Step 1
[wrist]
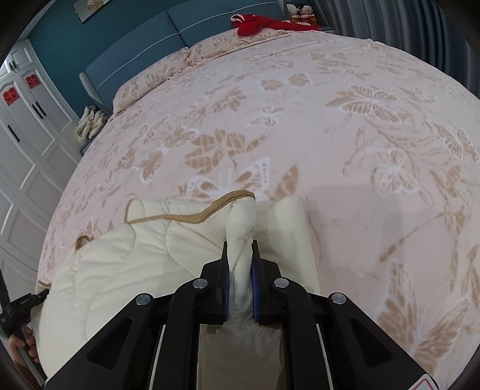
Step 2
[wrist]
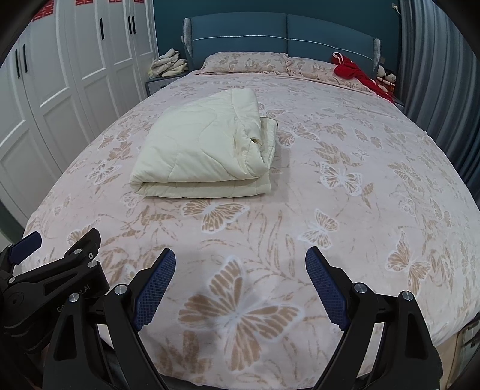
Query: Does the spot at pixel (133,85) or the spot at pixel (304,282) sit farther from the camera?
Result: The spot at pixel (133,85)
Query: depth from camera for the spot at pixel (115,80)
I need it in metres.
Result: Approximately 1.052 m
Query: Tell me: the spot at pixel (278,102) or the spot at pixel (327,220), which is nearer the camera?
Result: The spot at pixel (327,220)
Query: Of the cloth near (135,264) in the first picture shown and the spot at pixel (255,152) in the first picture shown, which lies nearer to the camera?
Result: The cloth near (135,264) in the first picture shown
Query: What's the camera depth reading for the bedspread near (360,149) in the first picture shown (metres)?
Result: Approximately 0.170 m
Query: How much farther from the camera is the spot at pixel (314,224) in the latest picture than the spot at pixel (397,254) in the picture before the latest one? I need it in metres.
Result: 0.187 m
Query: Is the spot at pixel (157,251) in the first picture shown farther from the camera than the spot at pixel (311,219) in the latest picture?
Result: No
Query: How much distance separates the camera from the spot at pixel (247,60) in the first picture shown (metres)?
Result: Approximately 0.573 m
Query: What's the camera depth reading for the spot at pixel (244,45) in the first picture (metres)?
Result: Approximately 0.869 m
